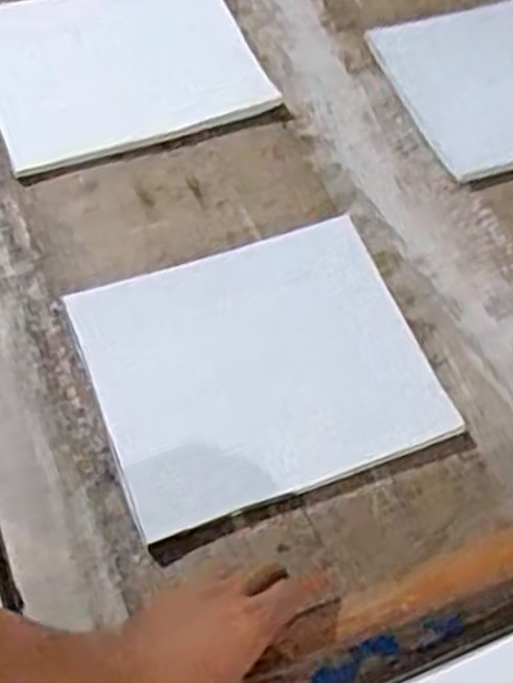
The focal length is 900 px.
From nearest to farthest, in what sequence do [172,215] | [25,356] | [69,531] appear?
[69,531], [25,356], [172,215]

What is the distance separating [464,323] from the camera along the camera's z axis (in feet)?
2.577

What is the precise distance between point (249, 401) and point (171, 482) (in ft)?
0.299

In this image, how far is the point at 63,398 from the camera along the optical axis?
0.734 meters

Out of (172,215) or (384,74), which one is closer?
(172,215)

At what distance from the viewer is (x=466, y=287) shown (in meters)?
0.801

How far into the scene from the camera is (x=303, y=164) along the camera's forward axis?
863 mm

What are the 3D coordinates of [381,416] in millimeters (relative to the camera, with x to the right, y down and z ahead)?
(102, 60, 731)

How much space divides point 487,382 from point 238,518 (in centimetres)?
24.4

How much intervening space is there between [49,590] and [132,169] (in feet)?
1.275

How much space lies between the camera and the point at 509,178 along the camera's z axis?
864 millimetres

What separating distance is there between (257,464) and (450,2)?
597 mm

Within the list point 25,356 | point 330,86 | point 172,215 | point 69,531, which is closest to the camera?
point 69,531

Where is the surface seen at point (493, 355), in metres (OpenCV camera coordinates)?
(0.206, 0.012, 0.775)

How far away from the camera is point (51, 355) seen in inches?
29.59

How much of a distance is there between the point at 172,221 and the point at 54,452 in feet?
0.780

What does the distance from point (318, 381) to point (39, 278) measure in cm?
25.6

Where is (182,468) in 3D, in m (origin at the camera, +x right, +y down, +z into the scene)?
(-0.057, 0.098, 0.707)

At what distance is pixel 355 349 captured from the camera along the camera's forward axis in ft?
2.471

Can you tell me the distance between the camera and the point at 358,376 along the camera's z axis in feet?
2.444

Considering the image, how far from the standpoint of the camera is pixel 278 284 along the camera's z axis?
77.4cm

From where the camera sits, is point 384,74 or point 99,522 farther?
point 384,74

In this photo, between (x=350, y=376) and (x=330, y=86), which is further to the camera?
(x=330, y=86)
